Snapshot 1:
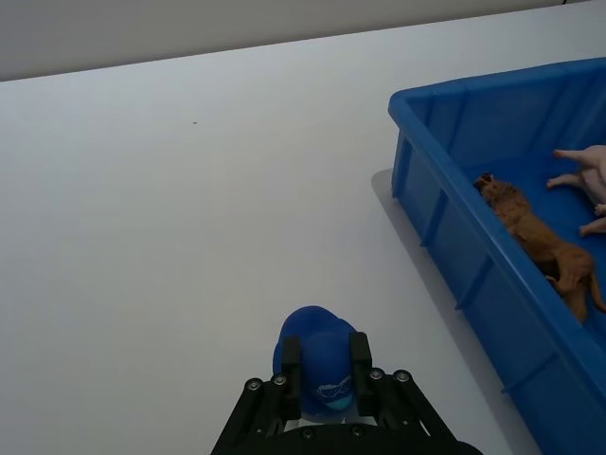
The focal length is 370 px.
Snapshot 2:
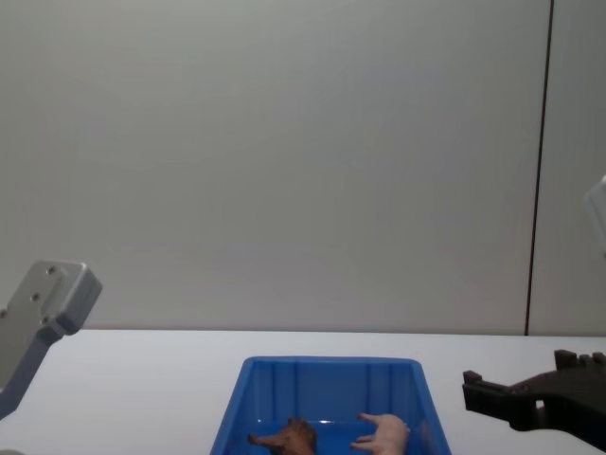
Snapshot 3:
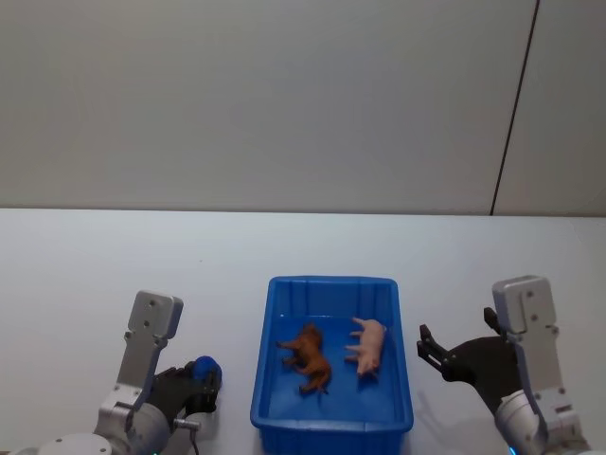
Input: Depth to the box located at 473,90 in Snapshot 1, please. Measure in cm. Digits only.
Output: 23.0
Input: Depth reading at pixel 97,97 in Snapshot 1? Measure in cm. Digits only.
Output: 35.4
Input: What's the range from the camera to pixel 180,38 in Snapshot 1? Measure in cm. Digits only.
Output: 41.1
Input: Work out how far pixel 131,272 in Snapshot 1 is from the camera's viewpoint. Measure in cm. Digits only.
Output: 23.1
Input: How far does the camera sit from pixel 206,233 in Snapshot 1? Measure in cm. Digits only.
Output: 25.1
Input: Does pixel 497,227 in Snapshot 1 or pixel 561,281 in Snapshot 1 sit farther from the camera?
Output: pixel 561,281 in Snapshot 1
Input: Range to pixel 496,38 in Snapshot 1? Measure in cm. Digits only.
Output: 42.8
